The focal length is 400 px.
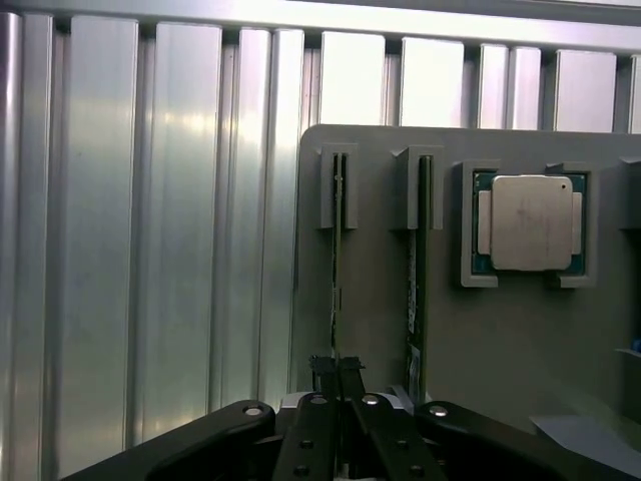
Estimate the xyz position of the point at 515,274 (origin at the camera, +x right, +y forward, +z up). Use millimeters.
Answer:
(95, 191, -14)

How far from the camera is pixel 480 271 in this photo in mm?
181

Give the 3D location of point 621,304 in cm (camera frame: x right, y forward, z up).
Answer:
(15.1, 19.6, -3.0)

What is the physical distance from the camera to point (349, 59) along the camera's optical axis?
0.633 feet

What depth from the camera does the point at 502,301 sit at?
0.628 ft

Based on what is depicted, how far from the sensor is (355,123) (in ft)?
0.632

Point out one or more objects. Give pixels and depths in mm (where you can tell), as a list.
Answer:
- processor (530, 222): 178 mm
- ram (337, 272)

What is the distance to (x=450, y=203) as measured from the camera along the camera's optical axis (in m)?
0.187

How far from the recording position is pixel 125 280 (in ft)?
0.620

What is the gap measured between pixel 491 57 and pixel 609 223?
0.335 ft

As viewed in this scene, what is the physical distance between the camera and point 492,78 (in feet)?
0.648

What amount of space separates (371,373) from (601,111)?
177mm

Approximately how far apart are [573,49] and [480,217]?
10.7 cm

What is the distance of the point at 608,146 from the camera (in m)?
0.194

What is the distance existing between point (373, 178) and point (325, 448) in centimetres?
13.1
